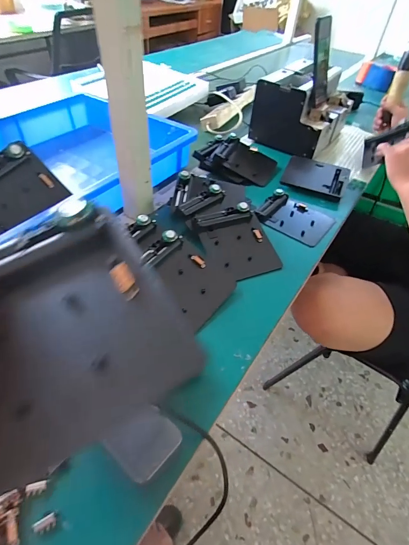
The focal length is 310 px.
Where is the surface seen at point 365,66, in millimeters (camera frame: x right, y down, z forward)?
(657, -841, 1260)

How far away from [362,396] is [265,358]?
14.74 inches

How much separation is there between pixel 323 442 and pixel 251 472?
27.0 cm

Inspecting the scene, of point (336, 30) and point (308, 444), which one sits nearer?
point (308, 444)

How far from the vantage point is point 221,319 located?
0.424 metres

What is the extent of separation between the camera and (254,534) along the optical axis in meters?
0.862

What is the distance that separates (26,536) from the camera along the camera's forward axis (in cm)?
26.2

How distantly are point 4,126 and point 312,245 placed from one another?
0.709m

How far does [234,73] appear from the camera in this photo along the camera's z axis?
121.7 cm

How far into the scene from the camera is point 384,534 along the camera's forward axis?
0.885 meters

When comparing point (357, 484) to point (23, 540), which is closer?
point (23, 540)

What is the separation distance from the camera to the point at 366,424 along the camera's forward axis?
1085mm

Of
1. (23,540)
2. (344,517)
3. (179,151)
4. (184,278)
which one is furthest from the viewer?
(344,517)

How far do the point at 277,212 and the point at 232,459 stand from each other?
0.817m

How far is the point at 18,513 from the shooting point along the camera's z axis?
27.0cm

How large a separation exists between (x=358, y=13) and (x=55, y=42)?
5.448 feet

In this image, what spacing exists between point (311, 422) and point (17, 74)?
2.308 m

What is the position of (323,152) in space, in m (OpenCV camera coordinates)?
(0.318, -0.321, 0.827)

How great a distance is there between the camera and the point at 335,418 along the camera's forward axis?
109.5 centimetres

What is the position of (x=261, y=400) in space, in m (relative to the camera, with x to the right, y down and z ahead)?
(0.206, 0.463, 1.114)

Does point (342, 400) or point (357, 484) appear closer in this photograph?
point (357, 484)

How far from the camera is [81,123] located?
827 mm

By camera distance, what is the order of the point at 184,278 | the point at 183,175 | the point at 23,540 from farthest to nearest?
the point at 183,175 > the point at 184,278 > the point at 23,540
